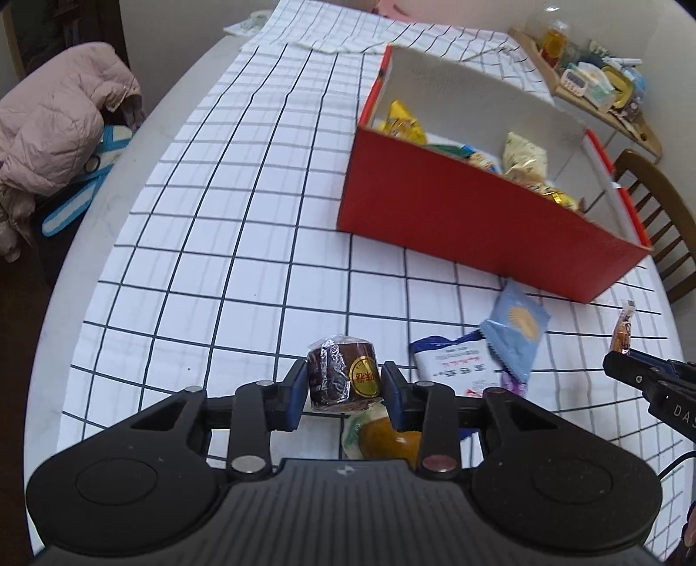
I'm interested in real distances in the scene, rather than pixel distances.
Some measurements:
### Let me check the distance from point [532, 536] to point [370, 203]. Roughly is fine.
~234mm.

### Please compare point [294, 209] and point [530, 79] and say which is nearer to the camera.
Point [294, 209].

### Which is the more distant of point [532, 536] and point [295, 390]?
Point [295, 390].

### In this image, which is closer: point [370, 203] or point [308, 421]?
Point [308, 421].

### Checking: how far is point [295, 390] from point [308, 421]? Roughly is fine.
~102mm.

### Range to point [619, 240]? Roughly is fine.
~191mm.

### Kindly provide the distance between point [294, 209] and point [619, 240]. Roughly is fine.
~286mm.

